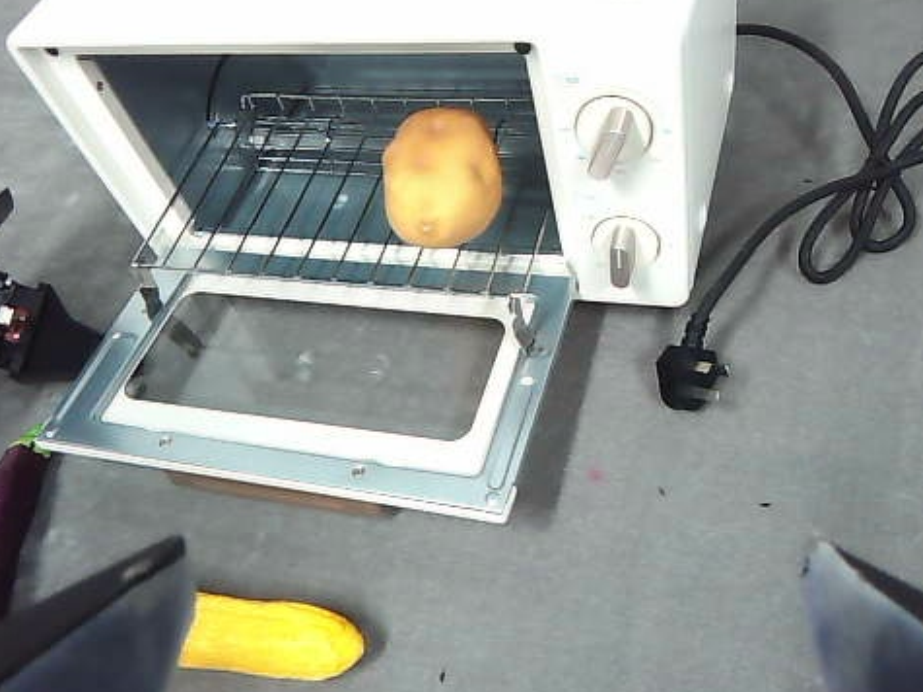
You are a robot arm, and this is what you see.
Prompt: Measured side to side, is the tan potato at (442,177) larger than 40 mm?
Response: yep

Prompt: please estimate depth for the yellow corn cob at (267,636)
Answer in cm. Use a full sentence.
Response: Along the camera's viewing axis, the yellow corn cob at (267,636) is 42.4 cm out.

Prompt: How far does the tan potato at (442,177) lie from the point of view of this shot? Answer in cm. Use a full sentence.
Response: Seen from the camera, the tan potato at (442,177) lies at a depth of 44.5 cm.

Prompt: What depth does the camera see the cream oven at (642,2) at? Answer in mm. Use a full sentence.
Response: The depth of the cream oven at (642,2) is 379 mm.

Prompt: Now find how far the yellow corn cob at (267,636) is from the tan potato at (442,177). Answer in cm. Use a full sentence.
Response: The tan potato at (442,177) and the yellow corn cob at (267,636) are 24.3 cm apart.

